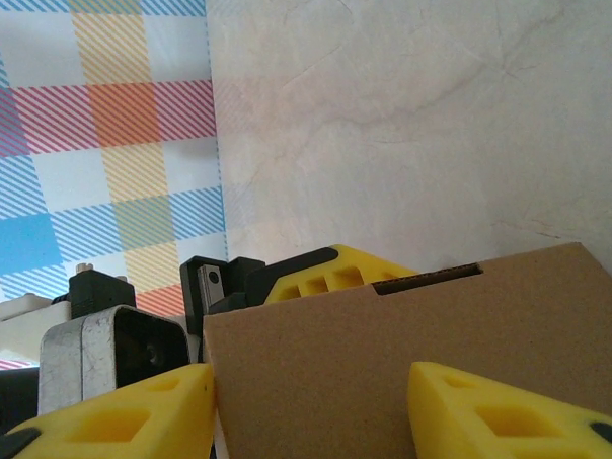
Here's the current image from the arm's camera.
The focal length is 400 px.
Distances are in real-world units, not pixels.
**Based on this photo, what's the distance between the spot at (608,375) and the spot at (243,103)? Write numbers in words.**
Forty-three centimetres

**Based on this photo, what's the distance between the spot at (591,93) and the spot at (102,18)? Write numbers in words.**
Fifty-nine centimetres

**Based on this photo, what's the distance between the spot at (139,214) and the spot at (90,127)? Write numbers in words.**
Fifteen centimetres

**Give me the range from the camera to the spot at (608,375). Write numbers in words.**
Eleven centimetres

